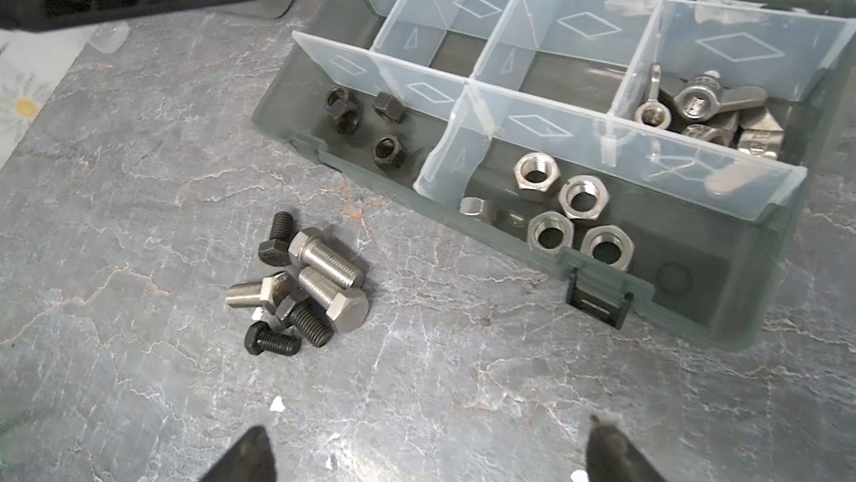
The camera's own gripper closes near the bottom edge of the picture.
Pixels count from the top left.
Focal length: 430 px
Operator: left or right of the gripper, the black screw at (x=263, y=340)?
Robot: left
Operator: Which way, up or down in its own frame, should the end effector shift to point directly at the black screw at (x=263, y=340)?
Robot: down
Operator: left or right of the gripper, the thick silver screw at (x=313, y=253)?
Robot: left
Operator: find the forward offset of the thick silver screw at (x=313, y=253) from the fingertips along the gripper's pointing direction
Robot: 173 mm
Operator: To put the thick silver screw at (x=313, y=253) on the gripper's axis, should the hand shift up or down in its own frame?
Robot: down
